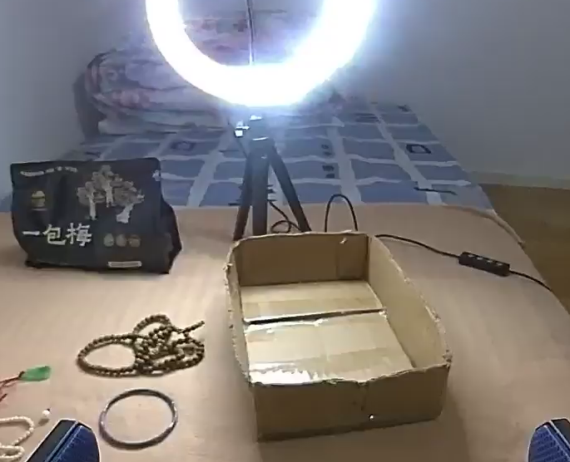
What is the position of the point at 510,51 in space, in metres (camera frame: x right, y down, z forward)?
(0.837, -0.695, 1.722)

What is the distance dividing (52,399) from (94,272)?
252mm

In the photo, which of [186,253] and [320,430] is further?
[186,253]

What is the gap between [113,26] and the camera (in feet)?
4.283

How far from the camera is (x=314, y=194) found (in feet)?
3.096

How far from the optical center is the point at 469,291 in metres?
0.604

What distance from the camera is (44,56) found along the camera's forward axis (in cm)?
115.2

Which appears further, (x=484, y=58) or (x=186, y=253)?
(x=484, y=58)

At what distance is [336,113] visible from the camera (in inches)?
56.87

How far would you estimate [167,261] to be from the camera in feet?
2.160

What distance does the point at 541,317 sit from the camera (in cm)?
54.9

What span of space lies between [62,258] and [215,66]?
0.329 m

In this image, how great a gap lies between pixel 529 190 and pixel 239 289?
1.703m

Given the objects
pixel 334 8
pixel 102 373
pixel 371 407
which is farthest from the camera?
pixel 334 8

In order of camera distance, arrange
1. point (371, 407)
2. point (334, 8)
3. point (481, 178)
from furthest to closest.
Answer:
point (481, 178) → point (334, 8) → point (371, 407)

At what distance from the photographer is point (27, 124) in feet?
3.635

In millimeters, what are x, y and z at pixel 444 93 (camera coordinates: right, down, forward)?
(590, -525, 1810)

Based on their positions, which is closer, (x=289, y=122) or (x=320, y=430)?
(x=320, y=430)

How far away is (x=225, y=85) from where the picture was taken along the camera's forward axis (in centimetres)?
60.3

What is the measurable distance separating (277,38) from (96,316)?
37.90 inches

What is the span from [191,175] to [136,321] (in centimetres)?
54.3

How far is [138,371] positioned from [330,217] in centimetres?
43.3

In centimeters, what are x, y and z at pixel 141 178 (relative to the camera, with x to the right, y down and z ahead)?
(-18.0, -6.8, 62.7)
